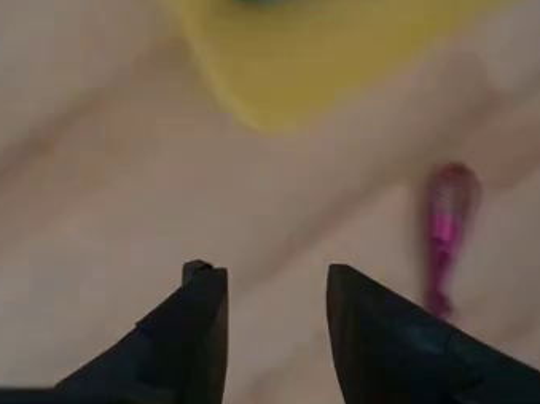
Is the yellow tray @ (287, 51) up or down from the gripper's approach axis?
For pointing at the yellow tray @ (287, 51), the required vertical shift in the gripper's own frame is up.
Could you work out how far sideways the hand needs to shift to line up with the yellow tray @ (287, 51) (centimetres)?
For the yellow tray @ (287, 51): 1.8 centimetres to the right.
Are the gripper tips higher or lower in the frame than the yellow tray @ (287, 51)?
In the frame, the gripper tips appear lower than the yellow tray @ (287, 51).
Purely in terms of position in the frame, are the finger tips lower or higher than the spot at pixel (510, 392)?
The finger tips are higher in the frame.
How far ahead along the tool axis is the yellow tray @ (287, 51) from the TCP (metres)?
Close to 0.201 metres.
